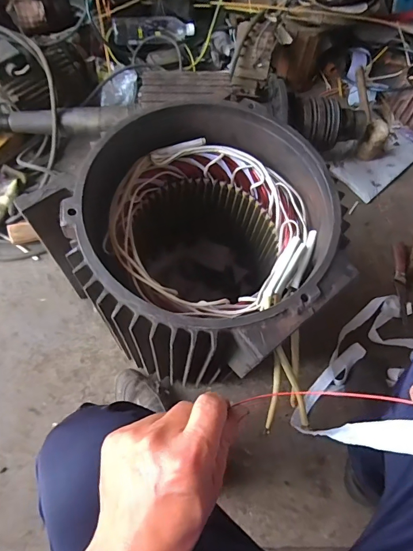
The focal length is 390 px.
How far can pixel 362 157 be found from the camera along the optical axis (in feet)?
3.721

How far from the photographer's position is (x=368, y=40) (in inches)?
52.08

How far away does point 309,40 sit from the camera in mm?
1118

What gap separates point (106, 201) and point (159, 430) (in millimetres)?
376

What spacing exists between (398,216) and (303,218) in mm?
615

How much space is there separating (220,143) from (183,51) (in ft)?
2.413

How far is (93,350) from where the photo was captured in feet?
2.859

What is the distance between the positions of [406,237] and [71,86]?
992mm

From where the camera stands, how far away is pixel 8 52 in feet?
3.090

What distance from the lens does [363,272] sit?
38.46 inches

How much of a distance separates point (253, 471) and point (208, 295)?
0.394m

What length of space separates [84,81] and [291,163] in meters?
0.789

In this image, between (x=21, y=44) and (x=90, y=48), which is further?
(x=90, y=48)

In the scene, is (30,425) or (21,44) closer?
(30,425)

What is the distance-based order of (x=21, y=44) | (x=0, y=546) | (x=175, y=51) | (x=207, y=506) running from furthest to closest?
(x=175, y=51) > (x=21, y=44) > (x=0, y=546) > (x=207, y=506)

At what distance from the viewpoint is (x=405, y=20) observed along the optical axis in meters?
1.312

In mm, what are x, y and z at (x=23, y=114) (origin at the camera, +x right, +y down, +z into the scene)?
(-449, -393, 951)

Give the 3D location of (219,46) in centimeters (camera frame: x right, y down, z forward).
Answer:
(4.2, -75.8, 127.9)

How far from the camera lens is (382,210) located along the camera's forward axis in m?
1.072

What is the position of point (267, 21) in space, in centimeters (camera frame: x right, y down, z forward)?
(16.5, -68.8, 104.5)

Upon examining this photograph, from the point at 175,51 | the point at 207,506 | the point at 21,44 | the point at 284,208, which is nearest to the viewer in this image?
the point at 207,506

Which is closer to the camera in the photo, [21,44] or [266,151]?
[266,151]

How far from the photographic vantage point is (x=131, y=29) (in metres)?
1.119
